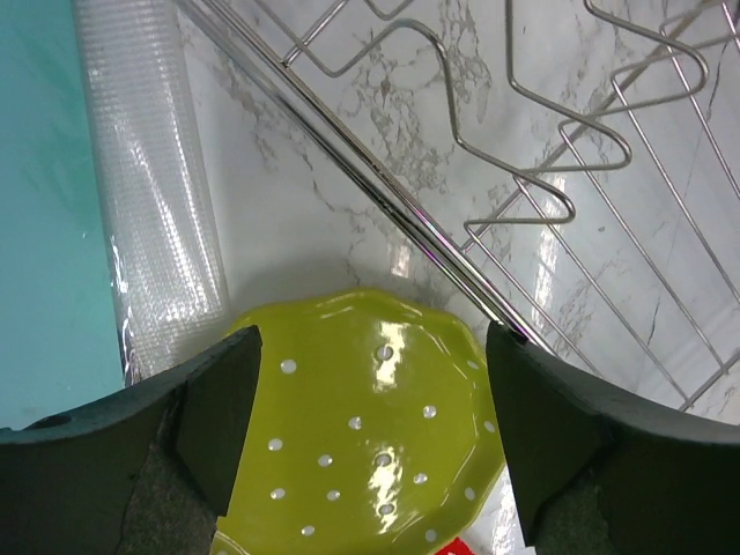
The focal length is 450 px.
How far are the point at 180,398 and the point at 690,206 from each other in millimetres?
292

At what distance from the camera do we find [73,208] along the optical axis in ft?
0.599

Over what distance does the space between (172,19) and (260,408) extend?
0.178 metres

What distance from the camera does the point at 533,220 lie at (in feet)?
0.796

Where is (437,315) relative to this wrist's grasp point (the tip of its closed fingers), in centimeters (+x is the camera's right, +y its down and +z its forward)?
(3.1, -0.1, 7.2)

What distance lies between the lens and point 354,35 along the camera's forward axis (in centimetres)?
19.4

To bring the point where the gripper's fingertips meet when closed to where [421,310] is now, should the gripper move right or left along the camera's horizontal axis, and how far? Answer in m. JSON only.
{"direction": "right", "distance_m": 0.023}

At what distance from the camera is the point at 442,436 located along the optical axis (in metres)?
0.264

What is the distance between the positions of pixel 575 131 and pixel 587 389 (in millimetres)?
183

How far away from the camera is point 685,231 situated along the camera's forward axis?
0.268m

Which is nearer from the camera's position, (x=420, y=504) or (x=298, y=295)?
(x=298, y=295)

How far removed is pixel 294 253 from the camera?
21.9 centimetres

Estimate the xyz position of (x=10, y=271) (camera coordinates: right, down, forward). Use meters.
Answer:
(-0.151, -0.003, 0.185)

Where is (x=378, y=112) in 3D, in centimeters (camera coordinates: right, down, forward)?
(0.1, -7.6, 20.7)

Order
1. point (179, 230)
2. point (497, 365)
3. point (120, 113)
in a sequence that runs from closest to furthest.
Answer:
point (497, 365)
point (120, 113)
point (179, 230)

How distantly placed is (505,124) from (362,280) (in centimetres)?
10.5

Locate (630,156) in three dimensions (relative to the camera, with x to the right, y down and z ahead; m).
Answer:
(0.136, -0.065, 0.239)

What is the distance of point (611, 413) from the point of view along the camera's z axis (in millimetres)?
76

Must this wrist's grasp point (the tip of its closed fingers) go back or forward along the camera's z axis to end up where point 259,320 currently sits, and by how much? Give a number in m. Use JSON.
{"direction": "forward", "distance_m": 0.053}

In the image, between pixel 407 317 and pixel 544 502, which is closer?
pixel 544 502

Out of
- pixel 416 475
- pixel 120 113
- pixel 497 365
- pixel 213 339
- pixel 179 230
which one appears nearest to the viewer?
pixel 497 365

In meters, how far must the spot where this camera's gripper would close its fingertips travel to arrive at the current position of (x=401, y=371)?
0.098

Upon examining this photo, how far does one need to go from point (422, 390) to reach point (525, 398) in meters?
0.145

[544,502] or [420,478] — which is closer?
[544,502]

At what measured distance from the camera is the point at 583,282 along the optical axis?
26.3 cm

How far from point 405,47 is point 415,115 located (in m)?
0.029

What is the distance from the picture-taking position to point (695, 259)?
0.277m
